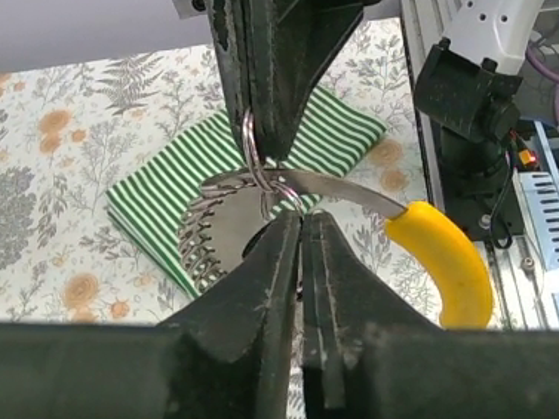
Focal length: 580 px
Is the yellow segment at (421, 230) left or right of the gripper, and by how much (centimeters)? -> Something like 3.5 centimeters right.
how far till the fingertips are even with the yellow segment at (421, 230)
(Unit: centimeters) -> Approximately 0.7 centimeters.
